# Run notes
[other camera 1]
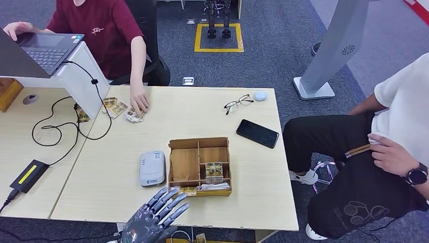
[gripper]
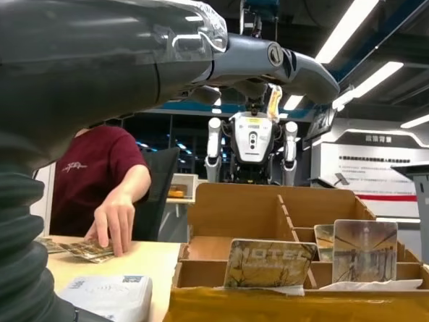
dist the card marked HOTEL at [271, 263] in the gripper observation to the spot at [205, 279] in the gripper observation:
2.5 inches.
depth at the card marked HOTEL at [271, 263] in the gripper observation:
7.6 inches.
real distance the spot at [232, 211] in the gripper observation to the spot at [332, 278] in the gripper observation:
5.9 inches.
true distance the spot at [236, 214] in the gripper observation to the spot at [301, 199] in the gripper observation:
3.0 inches.
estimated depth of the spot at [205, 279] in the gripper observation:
9.1 inches.
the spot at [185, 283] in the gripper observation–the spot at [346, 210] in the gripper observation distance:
8.4 inches.
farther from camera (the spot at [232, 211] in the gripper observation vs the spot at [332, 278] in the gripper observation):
The spot at [232, 211] in the gripper observation.
